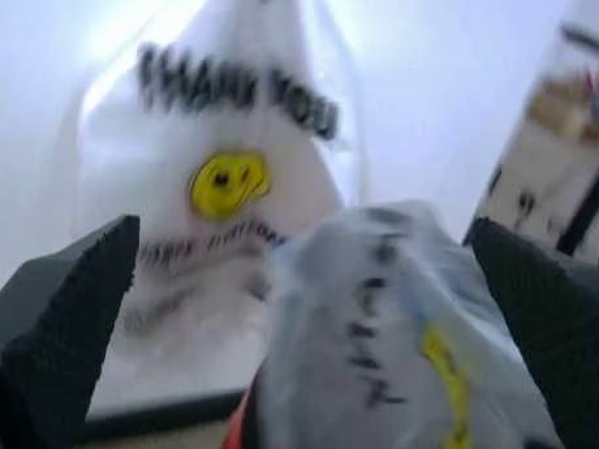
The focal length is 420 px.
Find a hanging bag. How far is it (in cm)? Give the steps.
Position in the image: (222, 188)
Edges: (79, 172), (359, 149)
Size in pixels = √((359 - 79)² + (172 - 149)²) = 281 px
Physical size ≈ 29.5 cm
Depth = focal length × physical size / size in pixels = 420 × 29.5 / 281 = 44.1 cm
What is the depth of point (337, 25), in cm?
47.7
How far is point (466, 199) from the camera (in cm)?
72.7
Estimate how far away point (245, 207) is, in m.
0.507
